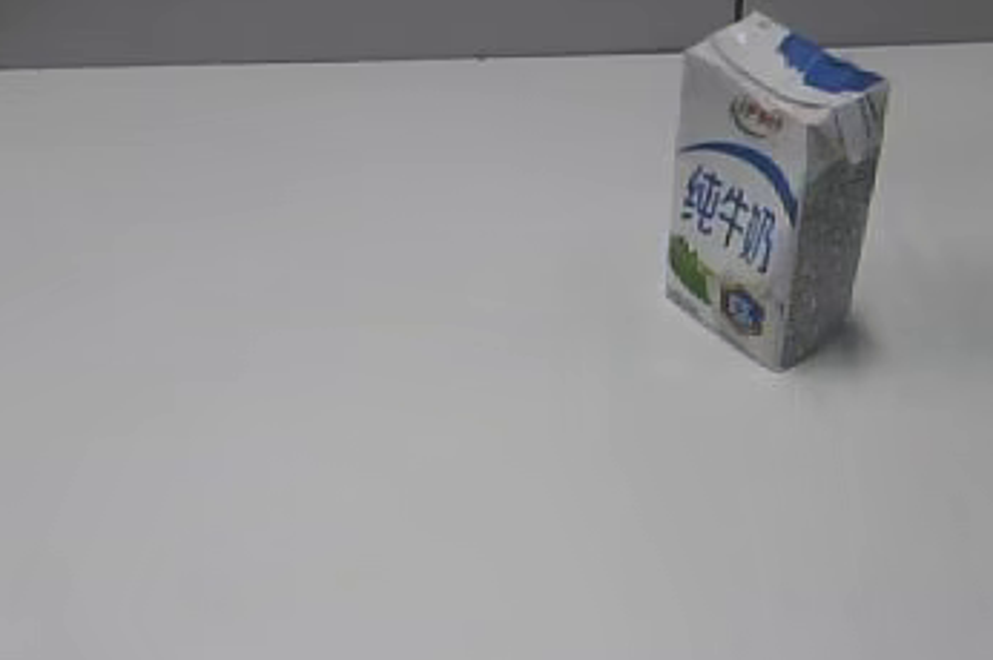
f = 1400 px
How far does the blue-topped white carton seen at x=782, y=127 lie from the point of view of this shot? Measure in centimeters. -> The depth is 45.8 centimeters.
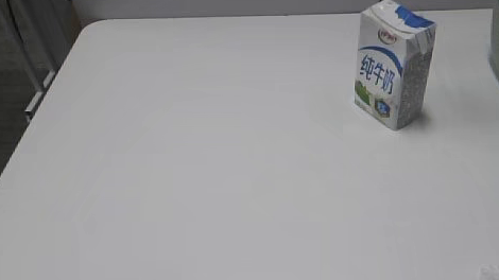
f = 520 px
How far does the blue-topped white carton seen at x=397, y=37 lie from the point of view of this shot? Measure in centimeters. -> The depth is 45.6 centimeters.
